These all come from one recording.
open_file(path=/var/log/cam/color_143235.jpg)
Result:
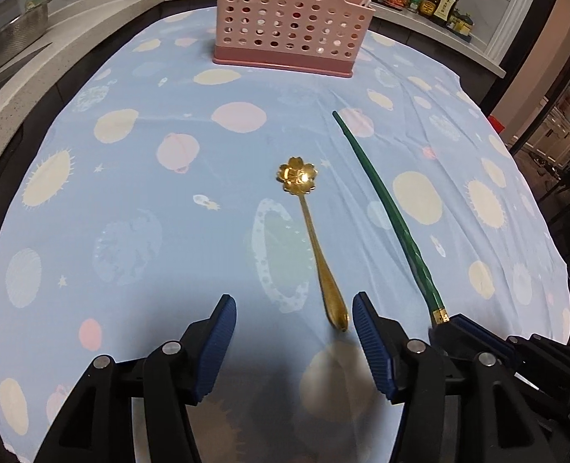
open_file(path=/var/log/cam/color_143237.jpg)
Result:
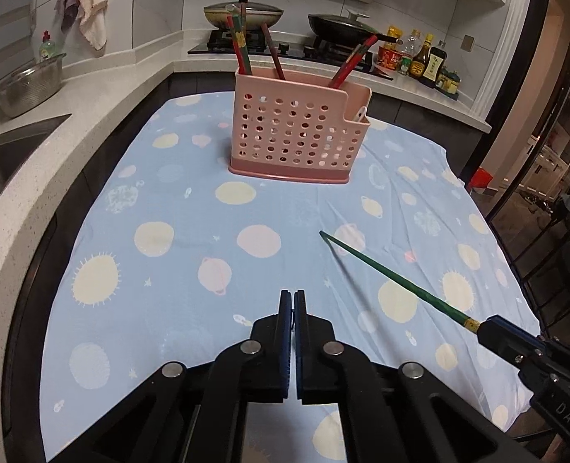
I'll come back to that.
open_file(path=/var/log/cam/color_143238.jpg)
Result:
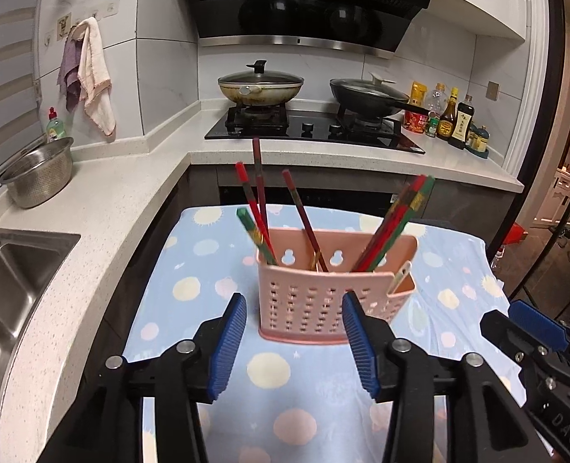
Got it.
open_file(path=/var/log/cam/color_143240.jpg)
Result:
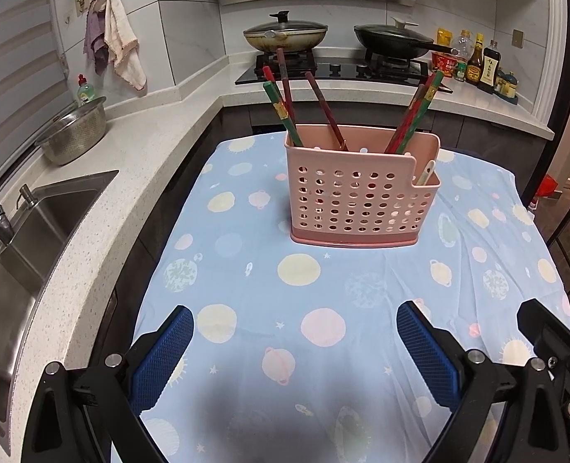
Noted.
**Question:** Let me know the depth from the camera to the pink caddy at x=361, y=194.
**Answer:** 27.0 cm

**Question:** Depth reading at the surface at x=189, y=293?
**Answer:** 30.3 cm

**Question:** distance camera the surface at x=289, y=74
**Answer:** 75.5 cm

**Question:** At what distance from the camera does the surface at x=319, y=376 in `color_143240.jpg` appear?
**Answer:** 22.8 cm

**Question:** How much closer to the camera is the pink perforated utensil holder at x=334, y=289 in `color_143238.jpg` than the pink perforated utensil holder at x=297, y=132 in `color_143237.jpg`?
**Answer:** 6.1 cm

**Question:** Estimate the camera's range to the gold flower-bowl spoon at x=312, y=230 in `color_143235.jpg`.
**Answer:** 16.3 cm

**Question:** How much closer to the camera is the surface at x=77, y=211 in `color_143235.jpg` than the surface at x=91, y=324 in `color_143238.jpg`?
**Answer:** 11.7 cm

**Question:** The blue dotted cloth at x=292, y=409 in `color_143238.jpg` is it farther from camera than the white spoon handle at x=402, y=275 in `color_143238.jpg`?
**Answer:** No

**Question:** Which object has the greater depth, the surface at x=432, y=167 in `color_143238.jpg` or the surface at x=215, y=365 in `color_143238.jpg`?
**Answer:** The surface at x=432, y=167 in `color_143238.jpg`

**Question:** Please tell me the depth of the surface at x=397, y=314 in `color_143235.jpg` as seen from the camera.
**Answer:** 14.2 cm

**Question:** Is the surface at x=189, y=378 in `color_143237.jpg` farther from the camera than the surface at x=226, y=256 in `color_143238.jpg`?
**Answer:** No

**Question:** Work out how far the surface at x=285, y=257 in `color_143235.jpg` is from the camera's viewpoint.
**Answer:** 15.1 cm

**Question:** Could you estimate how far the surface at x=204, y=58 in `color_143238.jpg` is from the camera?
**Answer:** 95.7 cm

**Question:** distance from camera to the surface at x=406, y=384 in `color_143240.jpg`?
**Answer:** 20.9 cm

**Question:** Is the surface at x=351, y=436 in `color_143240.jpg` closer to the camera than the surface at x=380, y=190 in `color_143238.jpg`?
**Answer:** Yes

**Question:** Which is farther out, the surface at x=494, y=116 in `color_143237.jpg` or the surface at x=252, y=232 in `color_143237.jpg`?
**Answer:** The surface at x=494, y=116 in `color_143237.jpg`

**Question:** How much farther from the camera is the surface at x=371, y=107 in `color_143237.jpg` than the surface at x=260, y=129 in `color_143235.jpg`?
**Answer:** 58.6 cm

